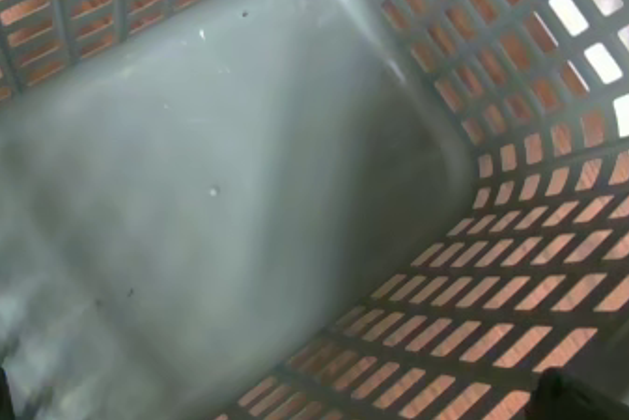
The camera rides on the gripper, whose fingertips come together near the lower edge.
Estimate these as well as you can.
The Euclidean distance from the gripper fingertips to the grey basket at [223, 168] is 11 inches.
